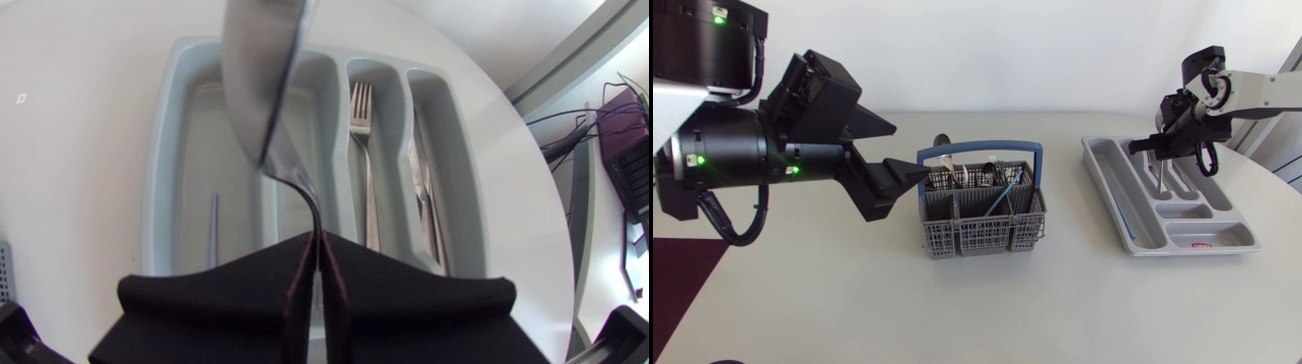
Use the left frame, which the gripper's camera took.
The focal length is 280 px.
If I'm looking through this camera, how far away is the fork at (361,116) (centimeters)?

27.8 cm

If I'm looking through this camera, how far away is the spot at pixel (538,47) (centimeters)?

53.8 cm

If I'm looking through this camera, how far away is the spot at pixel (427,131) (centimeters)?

30.4 cm

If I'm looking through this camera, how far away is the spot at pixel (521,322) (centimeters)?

27.0 cm

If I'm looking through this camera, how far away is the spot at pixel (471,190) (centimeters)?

24.7 cm

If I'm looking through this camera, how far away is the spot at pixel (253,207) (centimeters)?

22.8 cm

